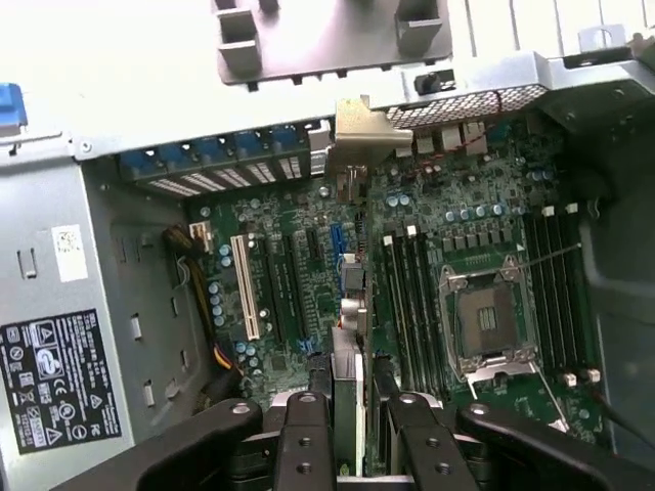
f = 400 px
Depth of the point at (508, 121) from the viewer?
It's roughly 33.3 cm from the lens.
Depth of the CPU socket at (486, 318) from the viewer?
It's roughly 34.4 cm from the lens.
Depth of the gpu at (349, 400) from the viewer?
It's roughly 13.2 cm from the lens.
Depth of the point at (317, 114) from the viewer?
It's roughly 18.8 cm from the lens.
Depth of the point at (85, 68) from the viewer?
It's roughly 34.4 cm from the lens.
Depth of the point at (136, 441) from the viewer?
It's roughly 20.0 cm from the lens.
